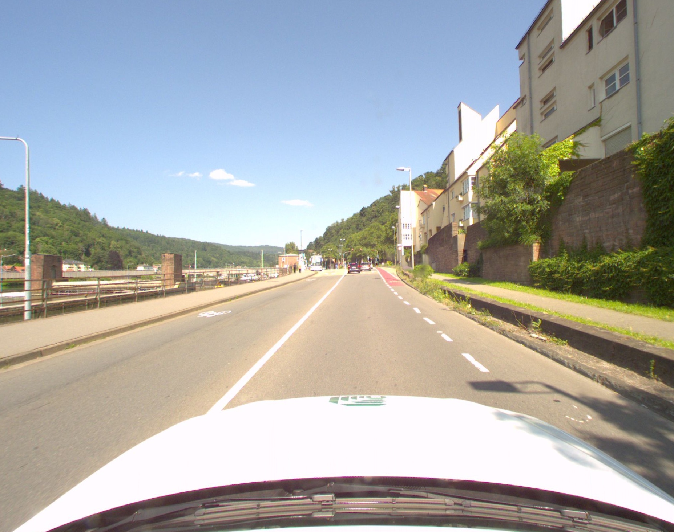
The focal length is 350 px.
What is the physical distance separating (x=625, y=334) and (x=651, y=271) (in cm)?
419

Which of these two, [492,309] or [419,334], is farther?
[492,309]

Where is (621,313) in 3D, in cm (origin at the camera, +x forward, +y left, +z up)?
(783, -657, -109)

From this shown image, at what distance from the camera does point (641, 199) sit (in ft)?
33.1

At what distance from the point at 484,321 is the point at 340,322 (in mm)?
3631

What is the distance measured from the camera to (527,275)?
15.9 metres

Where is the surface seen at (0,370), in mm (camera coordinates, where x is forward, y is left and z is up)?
(5963, 5405, -1671)

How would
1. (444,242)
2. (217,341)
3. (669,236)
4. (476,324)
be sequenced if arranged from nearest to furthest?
(217,341) < (476,324) < (669,236) < (444,242)

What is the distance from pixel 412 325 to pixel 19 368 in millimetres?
7492

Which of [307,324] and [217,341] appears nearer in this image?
[217,341]

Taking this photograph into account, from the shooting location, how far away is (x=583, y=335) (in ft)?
17.8

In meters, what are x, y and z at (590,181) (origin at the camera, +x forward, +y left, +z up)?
(12.41, -9.25, 3.02)

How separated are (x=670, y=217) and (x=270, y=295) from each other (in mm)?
16198

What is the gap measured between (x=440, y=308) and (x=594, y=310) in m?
4.36

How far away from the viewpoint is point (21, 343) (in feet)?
23.9

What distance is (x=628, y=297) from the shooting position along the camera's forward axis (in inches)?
384

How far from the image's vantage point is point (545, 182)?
15.1 meters

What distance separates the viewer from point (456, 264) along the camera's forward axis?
2756 cm

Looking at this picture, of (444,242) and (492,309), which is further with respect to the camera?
(444,242)

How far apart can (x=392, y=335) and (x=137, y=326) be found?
6.91m

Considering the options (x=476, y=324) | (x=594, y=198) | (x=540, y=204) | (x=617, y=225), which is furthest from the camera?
(x=540, y=204)

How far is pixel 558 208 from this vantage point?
1442 cm

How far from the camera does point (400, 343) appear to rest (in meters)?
6.60
